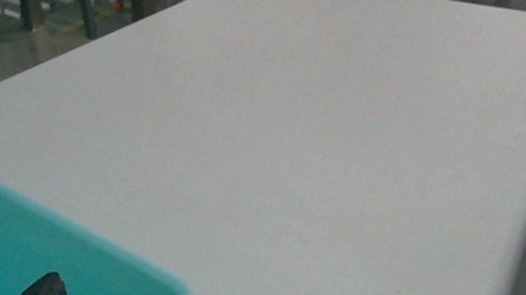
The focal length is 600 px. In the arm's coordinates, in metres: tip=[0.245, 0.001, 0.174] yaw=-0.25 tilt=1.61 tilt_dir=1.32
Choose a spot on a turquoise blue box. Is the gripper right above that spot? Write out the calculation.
Turquoise blue box: pixel (31, 209)
Where the gripper would land: below the picture
Gap right in the picture ≈ -0.097 m
Gap up in the picture ≈ 0.114 m
Picture right, in the arm's axes = (cos(yaw), sin(yaw)) = (cos(-0.25), sin(-0.25)) = (0.969, -0.247)
Picture up, in the arm's axes = (-sin(yaw), cos(yaw)) = (0.247, 0.969)
Move = gap right * picture right + gap up * picture up = -0.097 * (0.969, -0.247) + 0.114 * (0.247, 0.969) = (-0.066, 0.134) m
Goal = tip + move = (0.245, 0.001) + (-0.066, 0.134) = (0.179, 0.135) m
Length of the move = sqrt((-0.066)^2 + 0.134^2) = 0.149 m
Lined up (within 0.02 m)? 0.149 >= 0.02, so no
